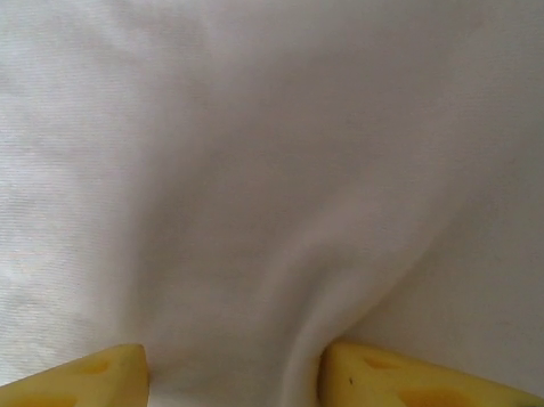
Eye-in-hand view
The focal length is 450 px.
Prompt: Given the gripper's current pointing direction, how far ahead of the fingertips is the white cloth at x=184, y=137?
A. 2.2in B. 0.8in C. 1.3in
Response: B

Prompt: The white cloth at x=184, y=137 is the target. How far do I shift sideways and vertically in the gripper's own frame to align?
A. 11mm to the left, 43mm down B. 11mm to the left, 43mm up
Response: B

